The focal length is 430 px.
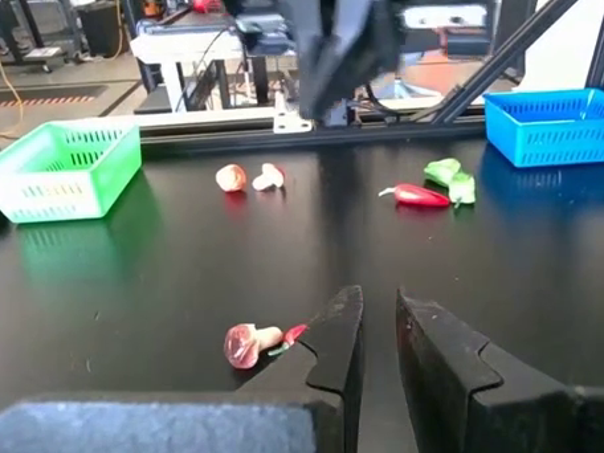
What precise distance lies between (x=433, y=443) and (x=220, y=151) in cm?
52.2

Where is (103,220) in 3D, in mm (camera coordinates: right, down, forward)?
(-191, -6, 438)

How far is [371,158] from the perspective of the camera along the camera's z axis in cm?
51.4

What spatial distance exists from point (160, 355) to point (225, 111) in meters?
0.478

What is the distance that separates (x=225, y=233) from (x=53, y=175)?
16.6 cm

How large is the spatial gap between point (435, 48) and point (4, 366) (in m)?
0.341

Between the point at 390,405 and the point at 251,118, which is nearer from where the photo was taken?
the point at 390,405

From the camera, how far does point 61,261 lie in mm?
386

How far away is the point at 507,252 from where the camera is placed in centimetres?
33.8

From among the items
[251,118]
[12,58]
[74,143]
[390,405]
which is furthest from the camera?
[12,58]

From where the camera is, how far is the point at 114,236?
0.413 m

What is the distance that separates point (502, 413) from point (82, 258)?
39.6cm

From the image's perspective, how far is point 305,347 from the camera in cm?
7.1

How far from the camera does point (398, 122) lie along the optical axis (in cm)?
56.4

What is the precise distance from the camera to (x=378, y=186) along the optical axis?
0.454 m

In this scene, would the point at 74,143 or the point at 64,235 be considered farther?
the point at 74,143

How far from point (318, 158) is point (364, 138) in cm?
7.7

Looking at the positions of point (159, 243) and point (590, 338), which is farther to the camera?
point (159, 243)

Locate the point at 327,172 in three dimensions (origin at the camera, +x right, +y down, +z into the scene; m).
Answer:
(0.031, -0.061, 0.488)

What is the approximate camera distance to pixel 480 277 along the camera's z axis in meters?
0.315

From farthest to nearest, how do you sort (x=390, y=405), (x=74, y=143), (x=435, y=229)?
(x=74, y=143)
(x=435, y=229)
(x=390, y=405)

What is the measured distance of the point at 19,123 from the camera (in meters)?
3.414

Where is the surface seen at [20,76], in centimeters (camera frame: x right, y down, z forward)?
(-282.2, -151.7, 462.5)
